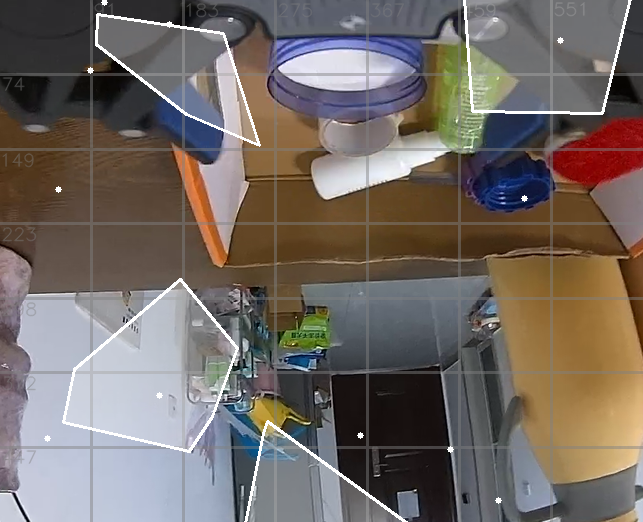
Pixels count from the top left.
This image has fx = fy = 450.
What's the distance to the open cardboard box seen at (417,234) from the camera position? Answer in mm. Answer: The distance between the lens and the open cardboard box seen at (417,234) is 300 mm.
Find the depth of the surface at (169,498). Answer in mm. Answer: The camera is separated from the surface at (169,498) by 1408 mm.
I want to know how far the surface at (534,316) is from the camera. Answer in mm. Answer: The depth of the surface at (534,316) is 377 mm.
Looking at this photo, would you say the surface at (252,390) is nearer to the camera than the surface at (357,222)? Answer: No.
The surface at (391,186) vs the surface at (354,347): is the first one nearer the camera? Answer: Yes.
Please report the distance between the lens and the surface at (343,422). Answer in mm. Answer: The photo places the surface at (343,422) at a depth of 4208 mm.
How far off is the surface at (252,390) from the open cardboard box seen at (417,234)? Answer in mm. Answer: Measured point to point, the open cardboard box seen at (417,234) and the surface at (252,390) are 1925 mm apart.
